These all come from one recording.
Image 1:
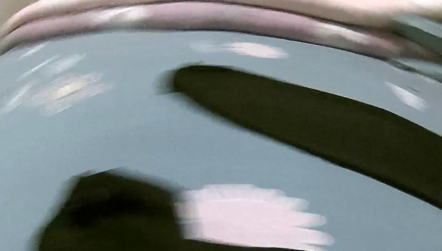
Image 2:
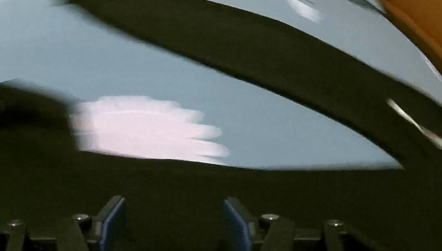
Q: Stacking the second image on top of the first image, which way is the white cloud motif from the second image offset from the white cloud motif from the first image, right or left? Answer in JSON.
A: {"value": "left"}
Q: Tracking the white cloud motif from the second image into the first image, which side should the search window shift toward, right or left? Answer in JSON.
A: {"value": "right"}
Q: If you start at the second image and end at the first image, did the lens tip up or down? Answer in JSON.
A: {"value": "up"}
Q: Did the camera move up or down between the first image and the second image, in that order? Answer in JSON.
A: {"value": "down"}
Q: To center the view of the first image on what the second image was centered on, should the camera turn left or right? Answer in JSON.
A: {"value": "right"}
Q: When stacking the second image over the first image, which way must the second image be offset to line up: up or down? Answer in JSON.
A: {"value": "down"}
